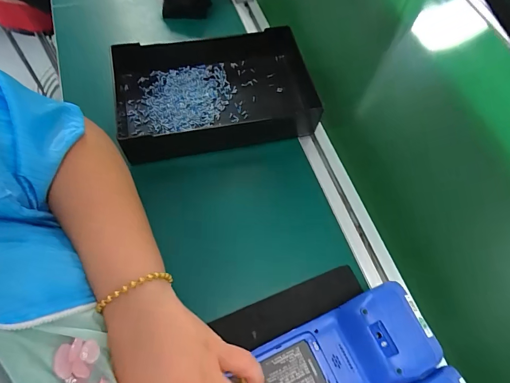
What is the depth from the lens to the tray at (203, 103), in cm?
47.0
